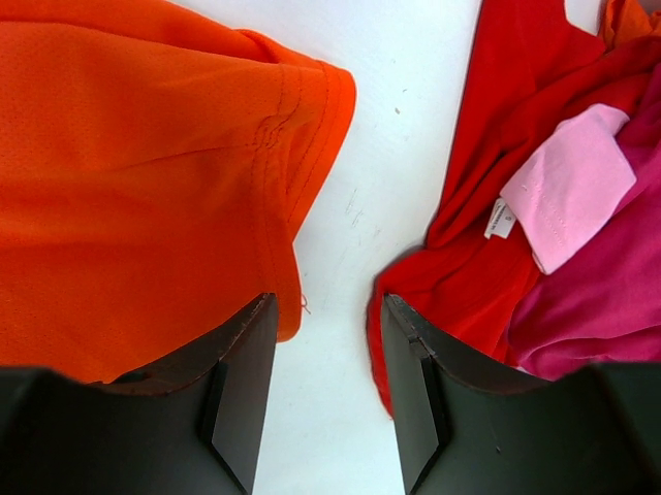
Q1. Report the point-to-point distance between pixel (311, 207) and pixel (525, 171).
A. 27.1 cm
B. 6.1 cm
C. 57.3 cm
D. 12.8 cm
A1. D

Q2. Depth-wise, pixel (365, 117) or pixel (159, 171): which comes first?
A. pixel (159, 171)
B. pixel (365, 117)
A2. A

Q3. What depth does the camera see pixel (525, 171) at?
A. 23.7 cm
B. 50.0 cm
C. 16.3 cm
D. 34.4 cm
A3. A

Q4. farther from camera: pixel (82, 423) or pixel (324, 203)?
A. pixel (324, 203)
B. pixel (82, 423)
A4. A

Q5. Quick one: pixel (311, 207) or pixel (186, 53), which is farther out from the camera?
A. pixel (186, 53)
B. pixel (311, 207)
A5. B

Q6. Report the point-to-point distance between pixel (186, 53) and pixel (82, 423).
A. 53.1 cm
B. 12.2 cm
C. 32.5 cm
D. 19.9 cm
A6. B

